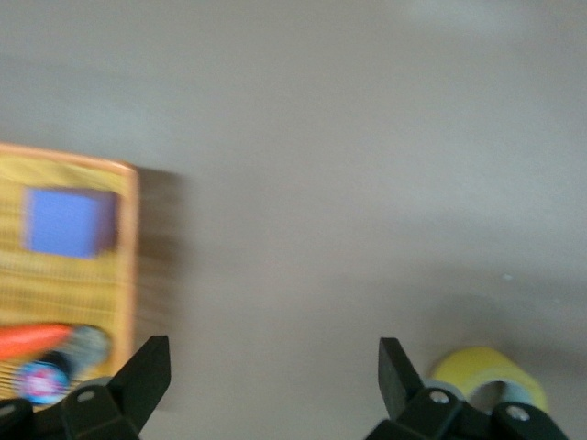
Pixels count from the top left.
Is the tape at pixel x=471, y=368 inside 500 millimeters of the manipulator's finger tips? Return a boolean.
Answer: true
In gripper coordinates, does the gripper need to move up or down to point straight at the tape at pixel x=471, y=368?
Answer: down
